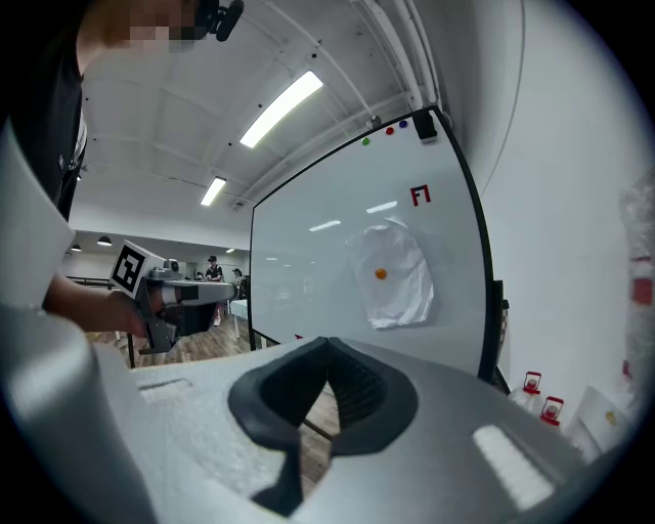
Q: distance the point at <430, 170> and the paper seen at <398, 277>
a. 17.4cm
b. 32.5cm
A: b.
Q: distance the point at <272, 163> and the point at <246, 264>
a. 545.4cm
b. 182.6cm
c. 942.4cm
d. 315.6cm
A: d.
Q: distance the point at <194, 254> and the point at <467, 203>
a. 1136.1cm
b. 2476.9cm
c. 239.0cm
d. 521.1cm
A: d.
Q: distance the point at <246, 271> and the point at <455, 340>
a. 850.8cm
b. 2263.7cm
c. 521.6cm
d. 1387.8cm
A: c.
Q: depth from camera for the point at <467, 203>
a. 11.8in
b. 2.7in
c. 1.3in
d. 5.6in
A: a.
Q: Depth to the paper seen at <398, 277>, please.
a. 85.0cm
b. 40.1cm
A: b.
